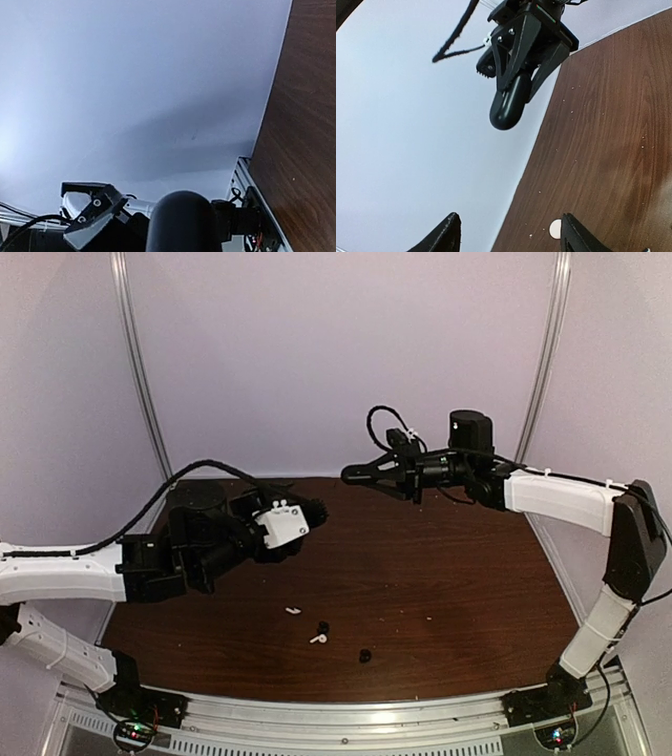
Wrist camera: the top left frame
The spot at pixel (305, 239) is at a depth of 46.6 centimetres.
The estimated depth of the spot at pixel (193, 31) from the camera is 66.7 centimetres.
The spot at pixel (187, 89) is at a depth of 72.1 centimetres.
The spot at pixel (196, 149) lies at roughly 78.7 centimetres from the camera.
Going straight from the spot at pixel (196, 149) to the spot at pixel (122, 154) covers 19.0 centimetres.
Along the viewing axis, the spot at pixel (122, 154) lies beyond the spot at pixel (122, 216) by 49.7 centimetres.
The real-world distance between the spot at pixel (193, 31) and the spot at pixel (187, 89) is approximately 13.9 centimetres.
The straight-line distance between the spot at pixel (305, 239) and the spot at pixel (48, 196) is 67.5 centimetres.
